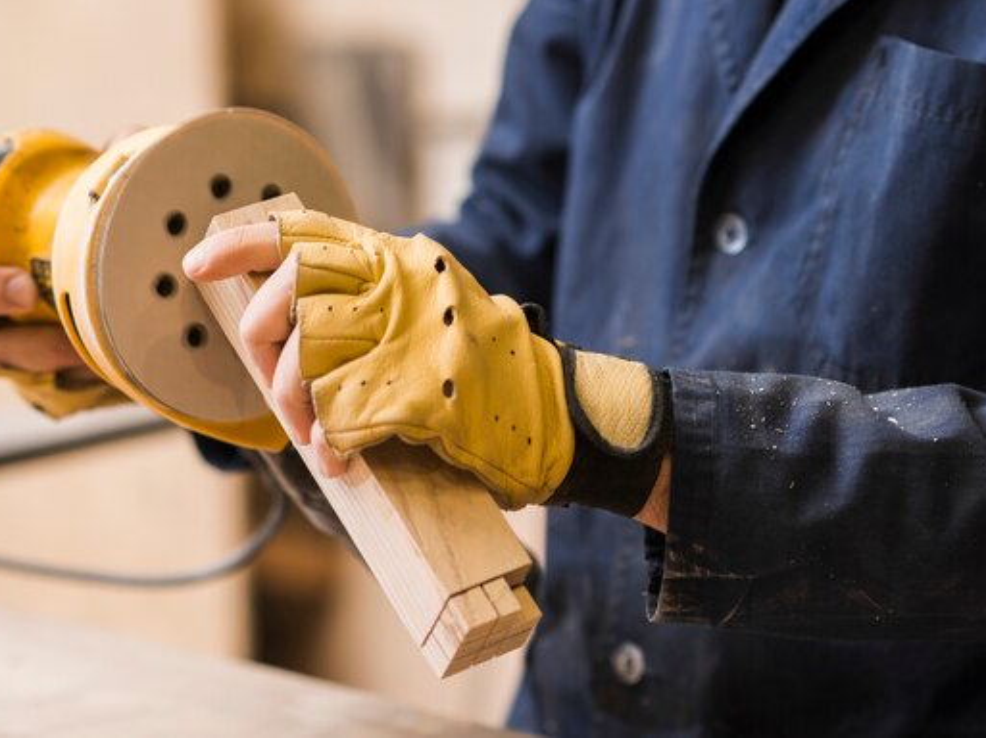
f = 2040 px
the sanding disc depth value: 0.82 metres
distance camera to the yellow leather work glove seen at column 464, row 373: 0.74 metres
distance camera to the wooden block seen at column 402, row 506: 0.76 metres
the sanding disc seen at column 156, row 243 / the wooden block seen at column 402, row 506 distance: 0.16 metres
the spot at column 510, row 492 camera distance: 0.76 metres
